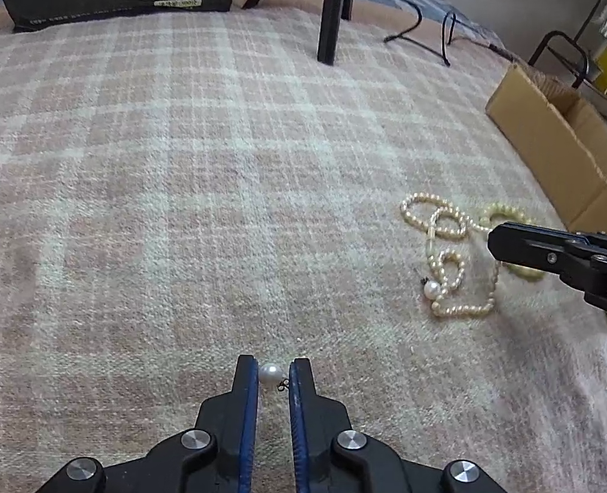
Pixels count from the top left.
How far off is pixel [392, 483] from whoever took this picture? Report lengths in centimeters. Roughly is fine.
Roughly 6 cm
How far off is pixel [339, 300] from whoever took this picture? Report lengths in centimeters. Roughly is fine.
Roughly 16 cm
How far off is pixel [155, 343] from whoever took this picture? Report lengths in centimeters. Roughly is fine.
Roughly 13 cm
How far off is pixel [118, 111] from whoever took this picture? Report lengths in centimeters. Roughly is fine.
Roughly 19 cm
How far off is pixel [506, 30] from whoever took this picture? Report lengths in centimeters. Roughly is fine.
Roughly 158 cm
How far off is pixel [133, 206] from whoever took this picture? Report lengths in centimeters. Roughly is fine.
Roughly 16 cm
